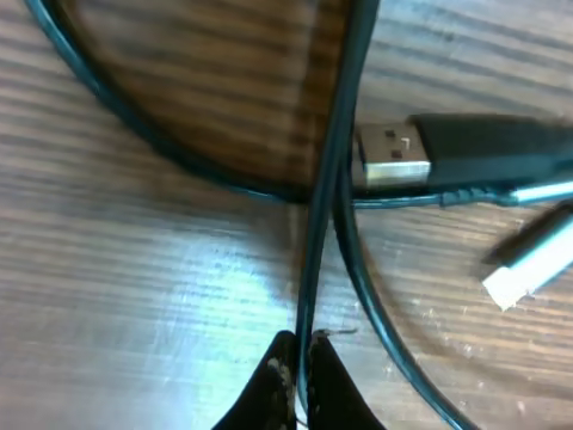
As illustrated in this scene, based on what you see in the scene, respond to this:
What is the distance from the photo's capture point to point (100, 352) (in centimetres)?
11.3

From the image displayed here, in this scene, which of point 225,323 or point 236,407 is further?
point 225,323

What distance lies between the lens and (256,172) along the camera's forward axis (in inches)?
3.51

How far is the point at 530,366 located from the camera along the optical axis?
121 mm

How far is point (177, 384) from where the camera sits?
4.71 inches

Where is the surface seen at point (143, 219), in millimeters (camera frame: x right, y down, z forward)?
(-34, 1, 94)

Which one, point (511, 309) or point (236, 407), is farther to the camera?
point (511, 309)

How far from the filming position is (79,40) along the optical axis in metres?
0.08

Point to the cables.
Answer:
(330,179)

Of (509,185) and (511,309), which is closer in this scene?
(509,185)

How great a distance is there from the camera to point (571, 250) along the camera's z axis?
0.09 metres

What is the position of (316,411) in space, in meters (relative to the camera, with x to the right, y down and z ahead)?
(0.005, 0.031, 0.061)

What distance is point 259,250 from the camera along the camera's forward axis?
9.9 centimetres

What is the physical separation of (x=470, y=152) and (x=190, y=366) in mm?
97

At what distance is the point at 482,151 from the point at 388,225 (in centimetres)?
2.8

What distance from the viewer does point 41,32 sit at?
0.08m

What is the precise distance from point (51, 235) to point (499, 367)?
13.5cm

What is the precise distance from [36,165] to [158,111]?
0.03 meters
